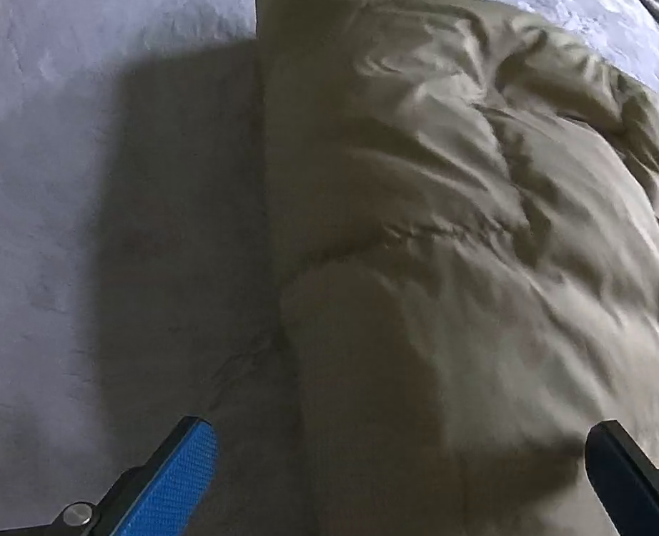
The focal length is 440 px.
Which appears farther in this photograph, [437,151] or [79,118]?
[79,118]

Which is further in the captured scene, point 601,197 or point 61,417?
point 61,417

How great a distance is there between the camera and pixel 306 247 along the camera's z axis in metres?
0.16

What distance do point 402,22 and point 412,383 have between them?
0.465 ft

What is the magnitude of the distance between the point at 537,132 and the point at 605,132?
51 mm

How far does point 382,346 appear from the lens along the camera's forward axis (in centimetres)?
13.0

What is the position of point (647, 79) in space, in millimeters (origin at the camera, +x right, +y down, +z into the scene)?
(363, -234, 399)

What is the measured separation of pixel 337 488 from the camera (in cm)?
13.7

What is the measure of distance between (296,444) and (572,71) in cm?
21.7

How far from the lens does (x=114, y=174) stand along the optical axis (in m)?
0.22

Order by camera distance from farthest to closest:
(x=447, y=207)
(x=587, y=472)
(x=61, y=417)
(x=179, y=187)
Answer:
(x=179, y=187) → (x=61, y=417) → (x=447, y=207) → (x=587, y=472)

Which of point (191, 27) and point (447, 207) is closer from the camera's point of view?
point (447, 207)

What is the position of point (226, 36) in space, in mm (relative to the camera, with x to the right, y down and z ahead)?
(-67, -142, 245)

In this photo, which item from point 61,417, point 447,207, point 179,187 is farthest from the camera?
point 179,187

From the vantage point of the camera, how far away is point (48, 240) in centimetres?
20.1

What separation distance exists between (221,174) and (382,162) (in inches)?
4.69

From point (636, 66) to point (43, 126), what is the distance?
57.6 cm

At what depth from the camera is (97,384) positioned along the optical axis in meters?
0.19

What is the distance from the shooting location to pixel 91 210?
0.21 meters

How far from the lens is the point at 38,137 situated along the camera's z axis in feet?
0.69

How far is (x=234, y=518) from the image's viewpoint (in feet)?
0.62

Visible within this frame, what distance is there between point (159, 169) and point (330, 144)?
0.379 ft

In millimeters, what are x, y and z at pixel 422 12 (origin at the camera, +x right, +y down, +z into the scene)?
(36, -109, 166)
